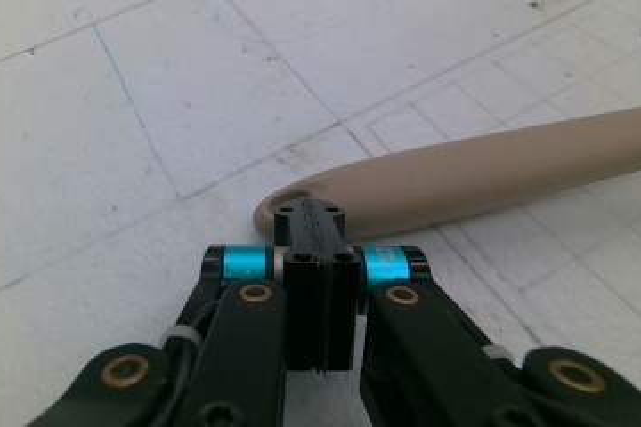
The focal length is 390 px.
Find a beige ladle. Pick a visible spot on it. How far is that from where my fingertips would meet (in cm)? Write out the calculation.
Where the fingertips would meet: pixel (301, 238), depth ≈ 11.4 cm
Beige ladle: pixel (419, 187), depth ≈ 9.4 cm
Forward = object depth - fingertip depth = 9.4 - 11.4 = -2.0 cm
Right of the fingertips ≈ 2.7 cm
Down from the fingertips ≈ -1.4 cm
Distance = √(forward² + right² + down²) = √((-2.0)² + 2.7² + (-1.4)²) = 3.6 cm
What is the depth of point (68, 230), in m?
0.130
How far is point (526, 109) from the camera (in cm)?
13.5
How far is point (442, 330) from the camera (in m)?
0.060
